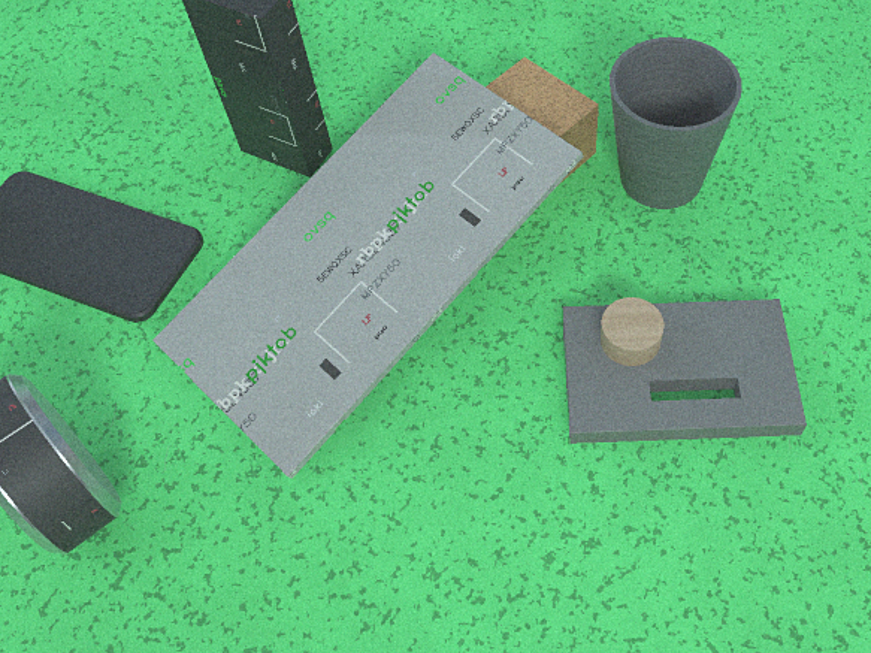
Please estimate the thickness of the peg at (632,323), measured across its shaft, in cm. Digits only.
3

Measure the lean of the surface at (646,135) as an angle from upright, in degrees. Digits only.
8

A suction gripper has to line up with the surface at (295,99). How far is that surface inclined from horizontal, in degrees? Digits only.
89

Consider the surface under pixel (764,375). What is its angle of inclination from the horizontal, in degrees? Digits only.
0

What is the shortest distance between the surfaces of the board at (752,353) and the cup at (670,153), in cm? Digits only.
7

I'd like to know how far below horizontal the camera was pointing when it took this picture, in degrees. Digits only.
58

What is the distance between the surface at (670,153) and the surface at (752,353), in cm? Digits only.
12

